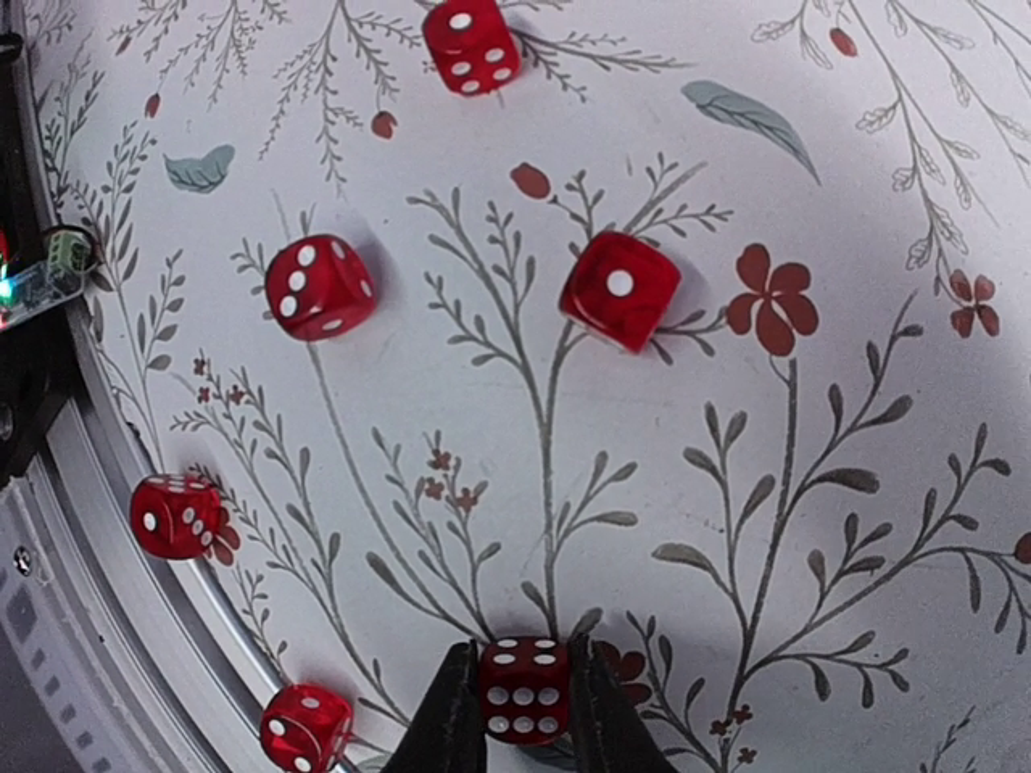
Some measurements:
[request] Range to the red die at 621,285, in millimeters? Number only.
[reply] 82
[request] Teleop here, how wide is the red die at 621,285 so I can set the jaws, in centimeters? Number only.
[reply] 1.5
